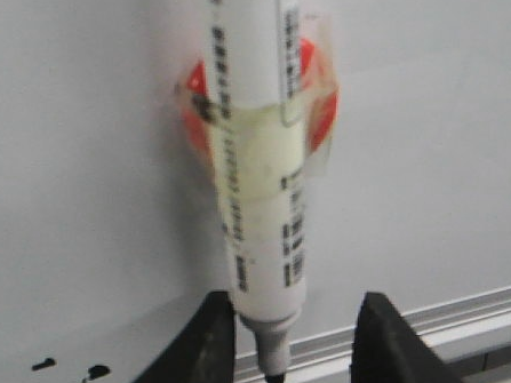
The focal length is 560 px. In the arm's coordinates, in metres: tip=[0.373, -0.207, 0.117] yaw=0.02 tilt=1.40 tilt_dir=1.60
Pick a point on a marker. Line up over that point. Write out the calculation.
Marker: at (256, 149)
Going straight down, the gripper lands at: (294, 331)
Offset right in the image: about -0.005 m
Offset up in the image: about -0.004 m
Image right, in the arm's axes = (cos(yaw), sin(yaw)) = (cos(0.02), sin(0.02)) = (1.000, 0.020)
Image up, in the arm's axes = (-sin(yaw), cos(yaw)) = (-0.020, 1.000)
Move = offset right * image right + offset up * image up = -0.005 * (1.000, 0.020) + (-0.004) * (-0.020, 1.000) = (-0.005, -0.004) m
Target = tip + move = (0.373, -0.207) + (-0.005, -0.004) = (0.368, -0.211) m
Length of the move = sqrt((-0.005)^2 + (-0.004)^2) = 0.006 m
Already lined up (within 0.02 m)? 0.006 < 0.02, so yes
